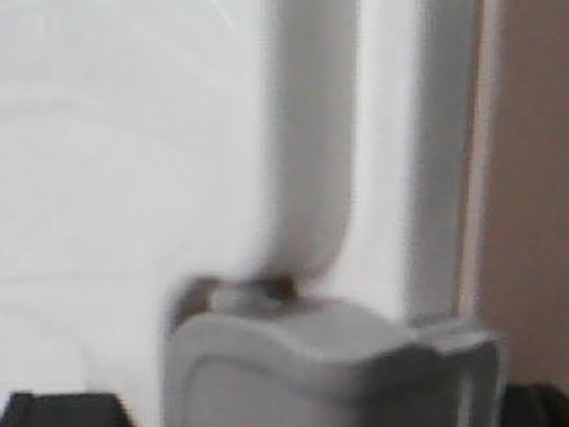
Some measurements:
Q: Looking at this photo, what's the depth of pixel <221, 160>? No need to be exact.
A: approx. 9 cm
Q: does pixel <388, 101> sit further than 4 cm away from the lens
Return a boolean.
A: true
Q: What's the straight distance from pixel <65, 158> over to pixel <221, 160>? No need to be exact.
A: approx. 3 cm
Q: Does pixel <48, 195> lie farther from the camera than pixel <262, 191>? Return a boolean.
A: true
Q: distance from camera to pixel <221, 248>? No need to be exact.
A: approx. 9 cm
Q: What's the as-the-crow-flies distance from pixel <317, 264> to pixel <221, 248>? No need to be exact.
A: approx. 1 cm
Q: What depth does the camera see pixel <65, 158> at? No need to be exact.
A: approx. 11 cm
